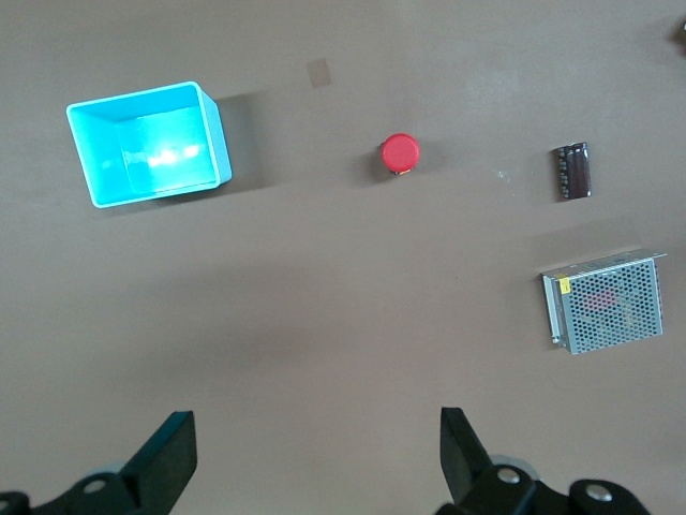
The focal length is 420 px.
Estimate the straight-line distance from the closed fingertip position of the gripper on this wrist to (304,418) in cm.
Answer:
44.2

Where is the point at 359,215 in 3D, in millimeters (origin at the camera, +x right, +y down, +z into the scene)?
(16, -58, 514)

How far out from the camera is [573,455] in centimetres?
57.5

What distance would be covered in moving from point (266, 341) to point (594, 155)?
1.537 feet

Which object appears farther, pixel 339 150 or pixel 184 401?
pixel 184 401

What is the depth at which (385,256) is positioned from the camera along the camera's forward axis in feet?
1.719

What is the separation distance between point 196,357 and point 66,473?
0.917 ft

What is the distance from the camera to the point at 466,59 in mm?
473

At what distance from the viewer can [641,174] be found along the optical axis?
0.494 m

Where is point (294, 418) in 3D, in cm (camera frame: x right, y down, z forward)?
(-7.2, 21.8, 57.6)

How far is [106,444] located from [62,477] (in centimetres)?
9.1

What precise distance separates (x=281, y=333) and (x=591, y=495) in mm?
479

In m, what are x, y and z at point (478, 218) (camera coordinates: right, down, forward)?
(0.163, -0.054, 0.510)

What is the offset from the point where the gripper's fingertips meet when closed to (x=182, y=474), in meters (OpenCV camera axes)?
(-0.045, 0.010, -0.025)

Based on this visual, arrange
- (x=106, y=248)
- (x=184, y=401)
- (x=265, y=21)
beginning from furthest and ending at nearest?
(x=184, y=401) → (x=106, y=248) → (x=265, y=21)

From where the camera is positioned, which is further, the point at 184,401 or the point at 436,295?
the point at 184,401

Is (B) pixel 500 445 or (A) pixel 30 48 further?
(B) pixel 500 445

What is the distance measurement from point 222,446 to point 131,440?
0.434ft

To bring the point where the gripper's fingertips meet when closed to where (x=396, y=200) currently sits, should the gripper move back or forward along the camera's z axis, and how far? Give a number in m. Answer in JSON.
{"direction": "forward", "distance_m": 0.345}

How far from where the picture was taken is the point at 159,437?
13.0cm

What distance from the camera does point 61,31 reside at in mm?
480

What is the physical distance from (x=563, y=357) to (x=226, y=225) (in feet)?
1.542

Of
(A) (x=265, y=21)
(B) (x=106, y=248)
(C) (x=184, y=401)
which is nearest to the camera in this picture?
(A) (x=265, y=21)

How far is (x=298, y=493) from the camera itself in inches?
23.67

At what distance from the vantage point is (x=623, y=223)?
1.662 ft

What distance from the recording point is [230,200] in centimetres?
51.5

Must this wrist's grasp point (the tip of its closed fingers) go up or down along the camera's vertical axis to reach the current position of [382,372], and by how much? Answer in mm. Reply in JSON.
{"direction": "down", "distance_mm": 86}
